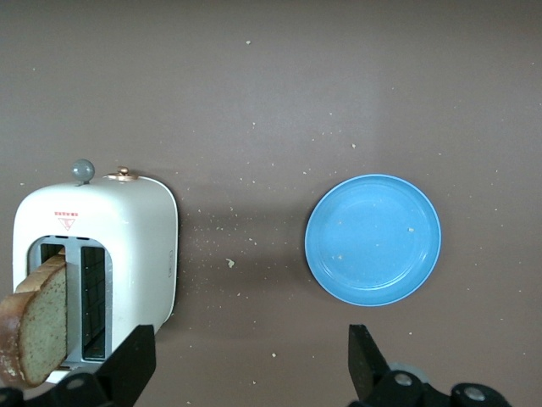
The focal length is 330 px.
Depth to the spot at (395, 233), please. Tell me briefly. Maybe 49.3 centimeters.
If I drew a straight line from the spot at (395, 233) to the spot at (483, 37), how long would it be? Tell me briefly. Around 30.3 centimeters, point to point.
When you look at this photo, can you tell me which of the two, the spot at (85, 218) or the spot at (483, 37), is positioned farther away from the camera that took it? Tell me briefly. Farther: the spot at (483, 37)
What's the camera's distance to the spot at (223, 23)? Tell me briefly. 45.5 centimeters.
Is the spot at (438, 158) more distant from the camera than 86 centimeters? No
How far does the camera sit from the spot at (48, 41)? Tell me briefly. That's 45.6 centimeters.
